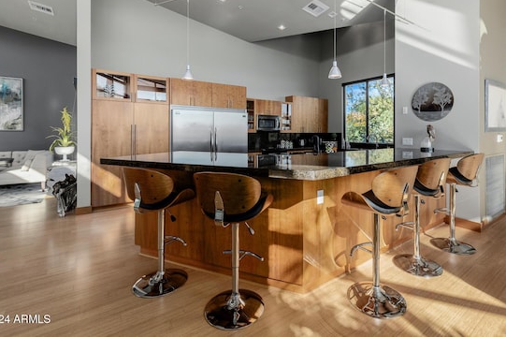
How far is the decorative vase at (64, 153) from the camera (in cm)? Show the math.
Opposite edges: (54, 150), (75, 150)
Actual span ≈ 37.1 cm
Span in pixels = 75 - 54 = 21 px
Focal length ≈ 300 px
Depth = focal length × actual span / span in pixels = 300 × 37.1 / 21 = 530.0 cm
